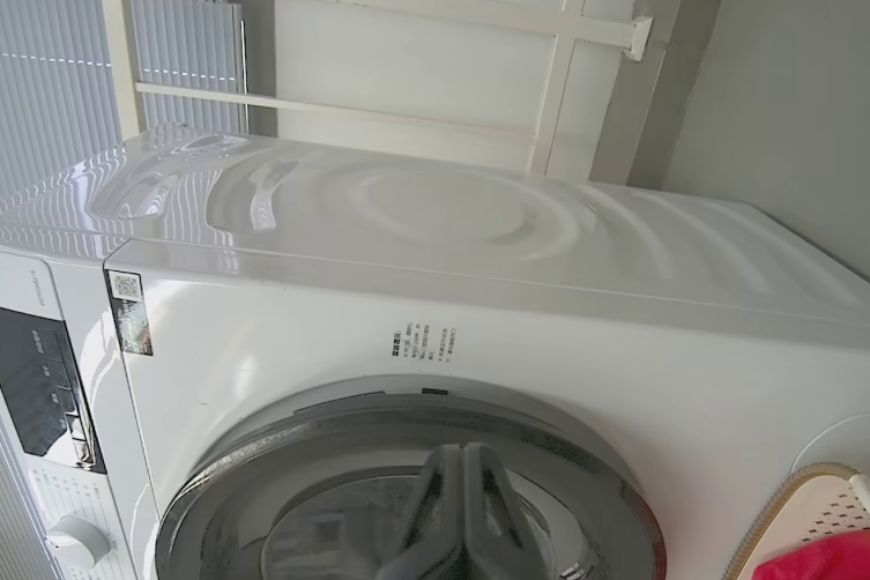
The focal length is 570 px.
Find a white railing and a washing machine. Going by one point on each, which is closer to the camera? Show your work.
White railing: pixel (562, 22), depth: about 99.8 cm
Washing machine: pixel (274, 311), depth: about 40.7 cm
Compare the depths: 40.7 < 99.8
Closer: washing machine
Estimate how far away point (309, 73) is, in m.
1.108
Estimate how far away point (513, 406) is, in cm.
41.8
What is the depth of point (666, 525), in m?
0.529
